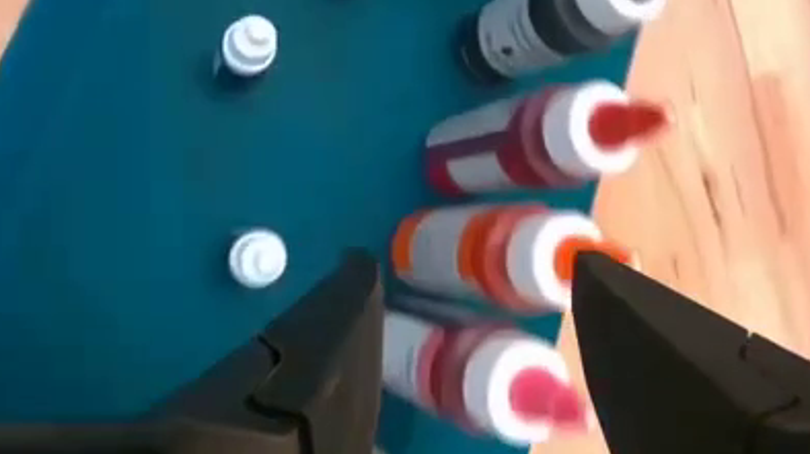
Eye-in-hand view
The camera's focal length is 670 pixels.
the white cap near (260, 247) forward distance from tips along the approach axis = 114 mm
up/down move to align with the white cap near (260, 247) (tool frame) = down 56 mm
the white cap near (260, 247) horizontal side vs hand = left
